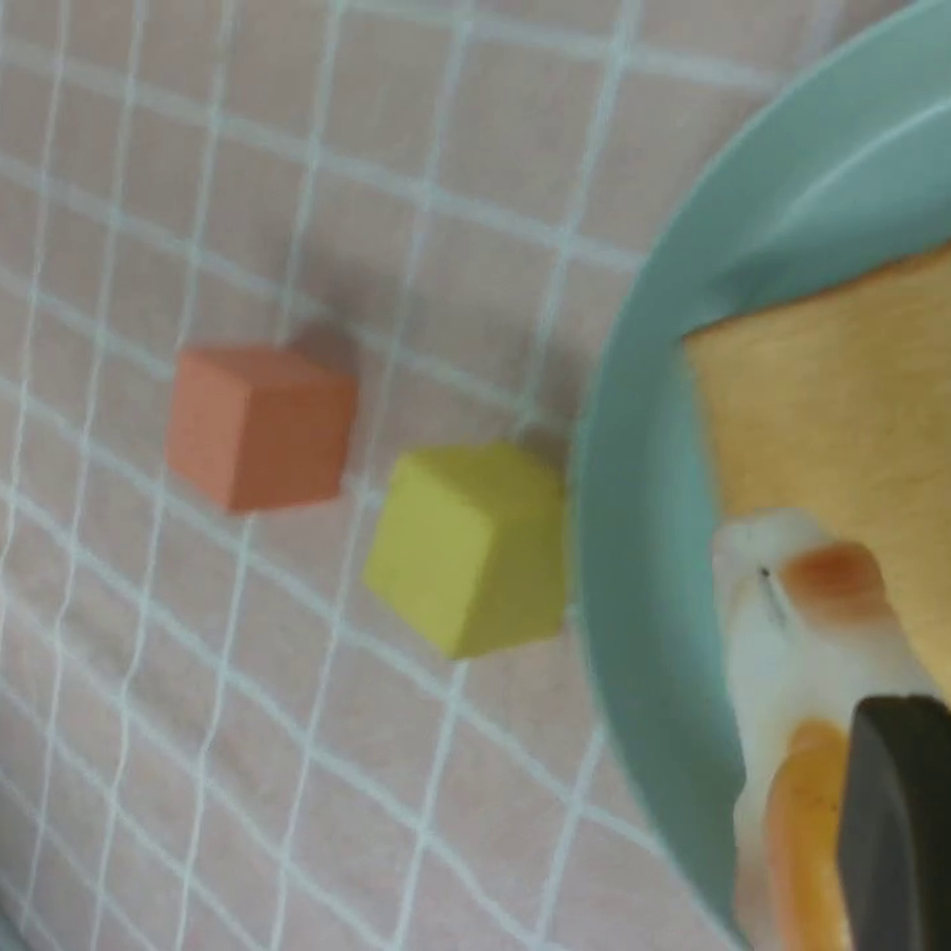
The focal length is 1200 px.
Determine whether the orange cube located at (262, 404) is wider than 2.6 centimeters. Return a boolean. True
